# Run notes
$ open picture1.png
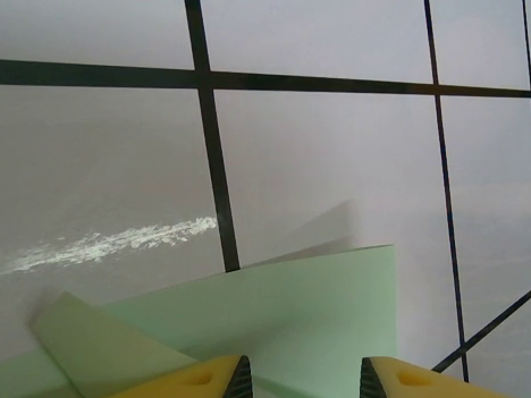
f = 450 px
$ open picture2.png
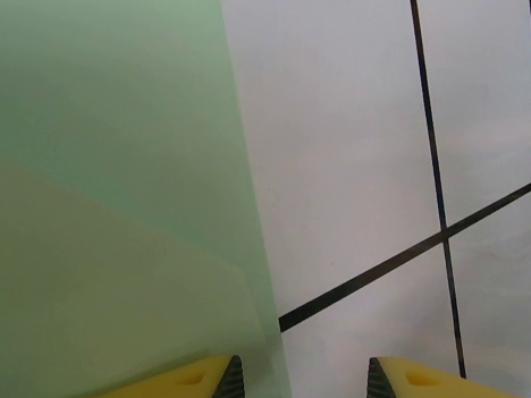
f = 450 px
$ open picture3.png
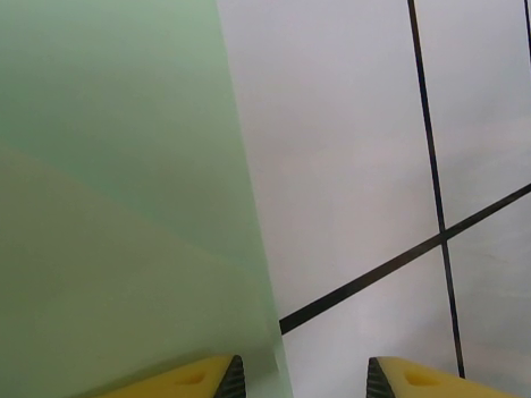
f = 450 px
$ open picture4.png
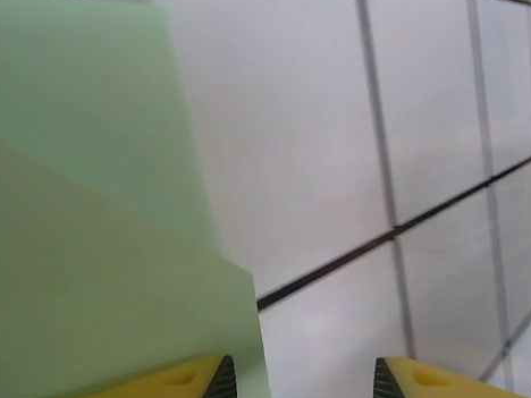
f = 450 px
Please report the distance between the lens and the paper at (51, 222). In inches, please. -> 3.3 in
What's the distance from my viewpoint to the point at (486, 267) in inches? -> 9.1 in
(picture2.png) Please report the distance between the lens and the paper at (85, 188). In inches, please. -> 3.2 in
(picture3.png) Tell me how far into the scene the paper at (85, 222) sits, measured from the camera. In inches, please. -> 3.2 in
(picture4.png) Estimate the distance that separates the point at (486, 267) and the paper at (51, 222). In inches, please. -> 8.6 in
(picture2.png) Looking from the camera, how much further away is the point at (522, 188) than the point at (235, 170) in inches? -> 3.8 in
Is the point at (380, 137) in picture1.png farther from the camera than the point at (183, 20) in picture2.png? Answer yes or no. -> yes
